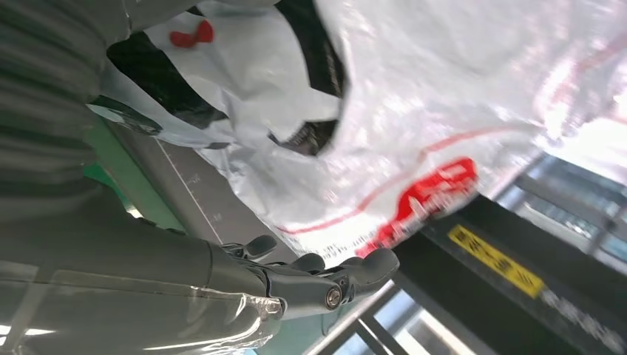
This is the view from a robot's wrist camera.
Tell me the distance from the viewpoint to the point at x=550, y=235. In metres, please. 0.223 metres from the camera.
